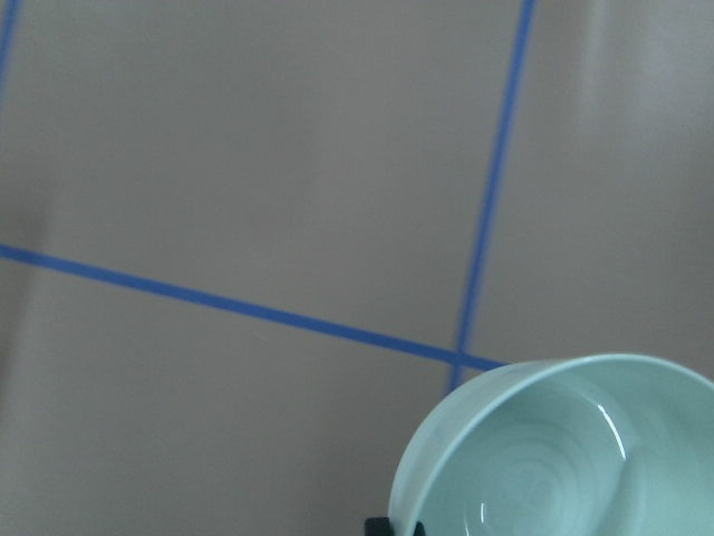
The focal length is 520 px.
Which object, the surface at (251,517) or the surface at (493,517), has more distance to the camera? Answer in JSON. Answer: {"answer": "surface at (251,517)"}
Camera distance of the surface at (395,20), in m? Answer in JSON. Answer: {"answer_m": 0.418}
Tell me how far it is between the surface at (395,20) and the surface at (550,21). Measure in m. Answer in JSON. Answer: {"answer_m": 0.127}
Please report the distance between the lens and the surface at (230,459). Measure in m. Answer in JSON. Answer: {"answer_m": 0.395}
